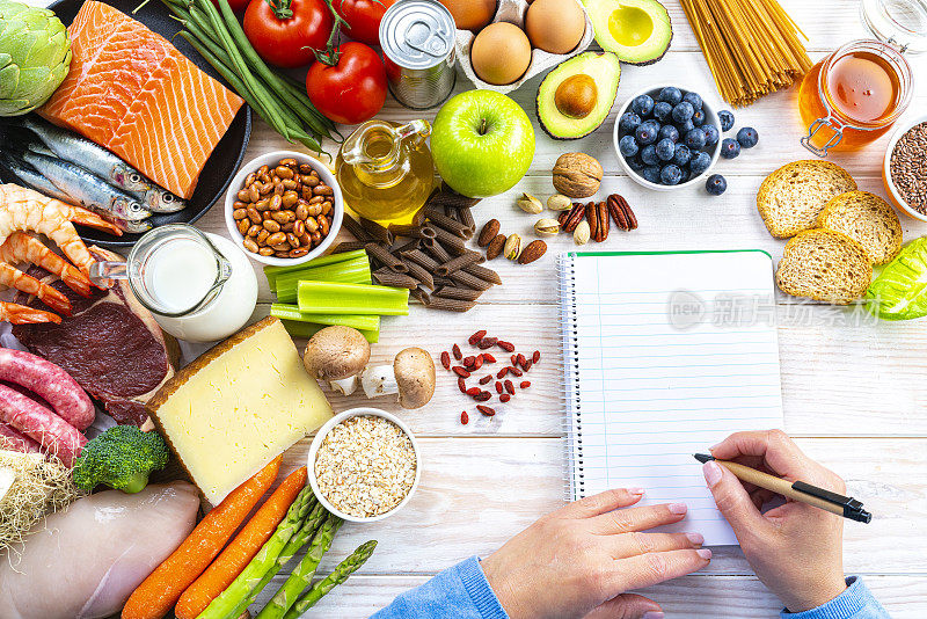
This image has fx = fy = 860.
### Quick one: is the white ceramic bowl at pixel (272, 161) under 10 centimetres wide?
Yes

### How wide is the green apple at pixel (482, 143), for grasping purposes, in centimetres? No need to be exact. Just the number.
7

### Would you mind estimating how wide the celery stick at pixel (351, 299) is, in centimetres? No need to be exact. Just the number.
2

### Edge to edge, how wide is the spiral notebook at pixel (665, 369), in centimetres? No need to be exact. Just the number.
15

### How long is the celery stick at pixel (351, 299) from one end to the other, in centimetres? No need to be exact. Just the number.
8

